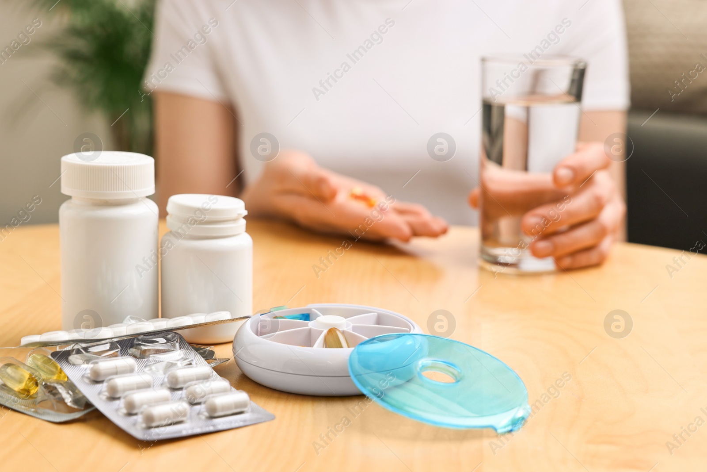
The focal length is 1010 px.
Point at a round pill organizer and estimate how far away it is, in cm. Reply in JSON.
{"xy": [305, 349], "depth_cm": 45.5}
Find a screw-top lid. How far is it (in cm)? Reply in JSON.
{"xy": [108, 175], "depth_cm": 48.5}
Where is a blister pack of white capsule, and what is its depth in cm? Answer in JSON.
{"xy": [157, 386], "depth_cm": 43.5}
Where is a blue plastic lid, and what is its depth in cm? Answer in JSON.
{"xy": [433, 397], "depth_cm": 43.0}
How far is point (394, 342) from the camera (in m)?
0.45
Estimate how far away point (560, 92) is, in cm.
64.2
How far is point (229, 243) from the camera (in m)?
0.51
